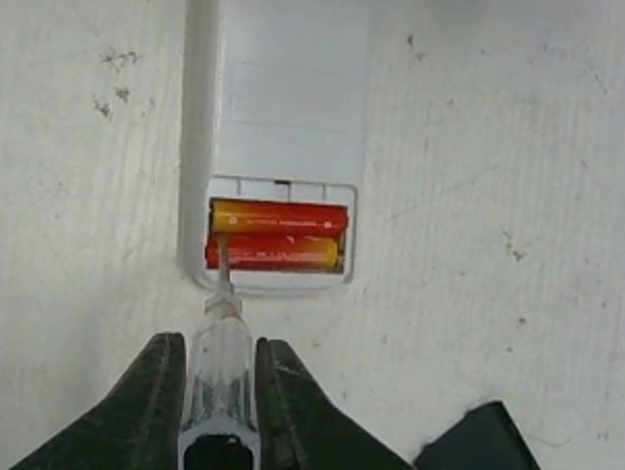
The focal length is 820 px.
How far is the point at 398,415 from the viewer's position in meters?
0.28

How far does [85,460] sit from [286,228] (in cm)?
16.6

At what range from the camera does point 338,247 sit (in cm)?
25.9

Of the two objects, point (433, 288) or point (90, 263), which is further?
point (433, 288)

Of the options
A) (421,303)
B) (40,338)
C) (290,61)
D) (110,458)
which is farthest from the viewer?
(421,303)

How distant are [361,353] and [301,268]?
4.2 cm

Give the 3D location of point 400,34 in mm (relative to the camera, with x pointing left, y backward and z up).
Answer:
(-29, -284, 68)

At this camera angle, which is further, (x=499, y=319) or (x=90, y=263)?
(x=499, y=319)

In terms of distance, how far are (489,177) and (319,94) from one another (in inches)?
2.90

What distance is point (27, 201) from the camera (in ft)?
0.78

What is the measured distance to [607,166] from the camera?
315 millimetres

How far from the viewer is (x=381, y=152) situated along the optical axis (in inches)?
11.03

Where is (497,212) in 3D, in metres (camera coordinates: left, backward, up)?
(-0.065, -0.297, 0.008)

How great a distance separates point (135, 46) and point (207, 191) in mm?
51

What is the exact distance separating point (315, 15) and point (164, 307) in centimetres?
10.6

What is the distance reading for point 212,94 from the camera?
9.93 inches

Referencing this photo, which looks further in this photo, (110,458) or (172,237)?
(172,237)

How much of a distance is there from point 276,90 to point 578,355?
150 mm

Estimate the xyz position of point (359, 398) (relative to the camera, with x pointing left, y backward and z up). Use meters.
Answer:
(-0.015, -0.276, -0.055)

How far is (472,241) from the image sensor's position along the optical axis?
29.3 centimetres

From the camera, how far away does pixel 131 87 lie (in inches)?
9.80

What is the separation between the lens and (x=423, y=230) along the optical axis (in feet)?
0.94

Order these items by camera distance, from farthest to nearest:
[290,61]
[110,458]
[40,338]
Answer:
[290,61]
[40,338]
[110,458]
